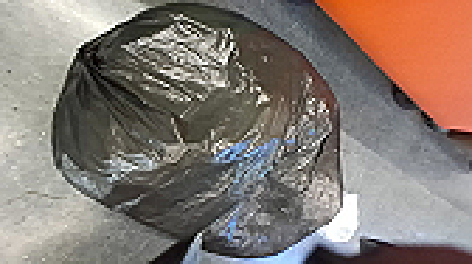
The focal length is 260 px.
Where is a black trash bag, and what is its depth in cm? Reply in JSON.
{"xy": [195, 136], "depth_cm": 22.5}
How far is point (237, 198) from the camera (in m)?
0.292
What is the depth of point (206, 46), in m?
0.250
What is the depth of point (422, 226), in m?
0.889
